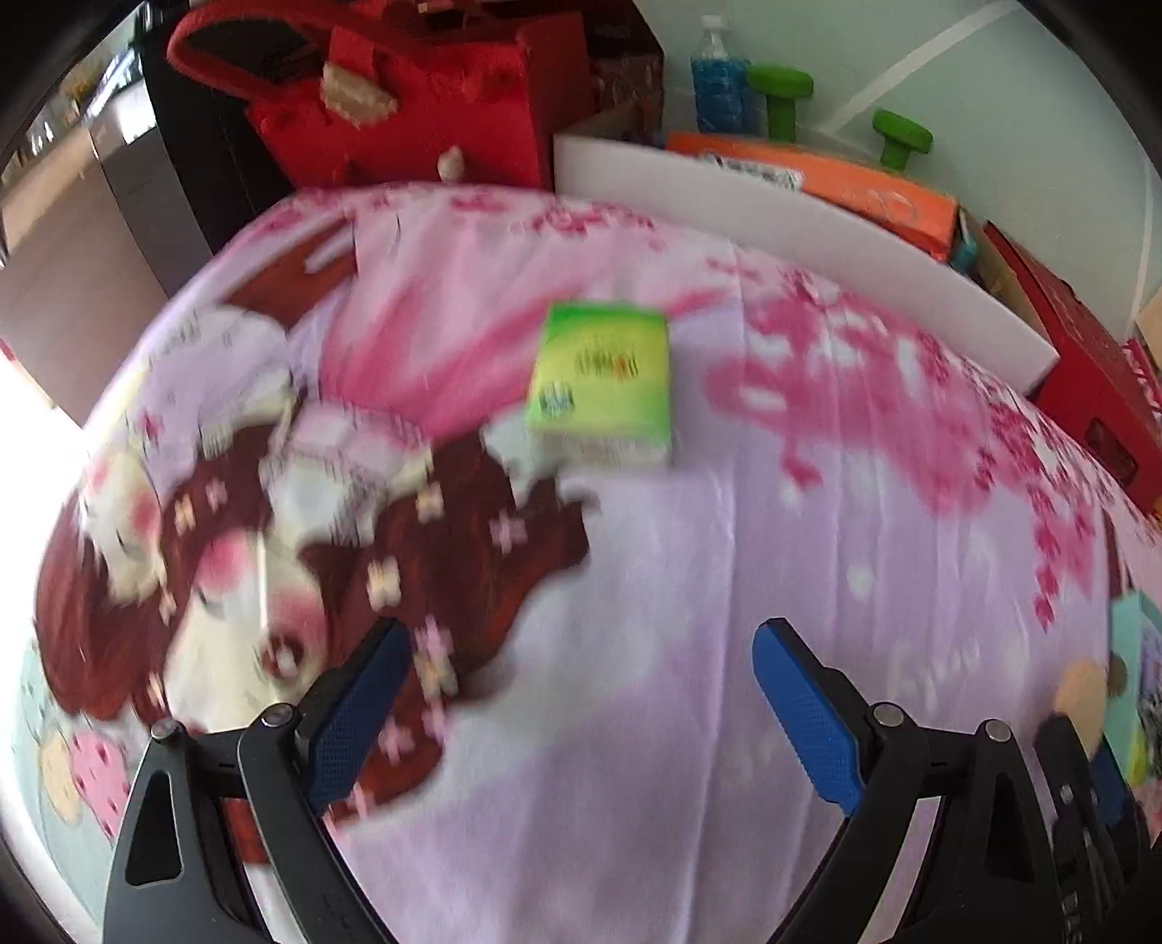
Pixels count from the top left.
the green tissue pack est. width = 4.7 centimetres
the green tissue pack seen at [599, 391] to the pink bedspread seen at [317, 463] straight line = 10.9 centimetres
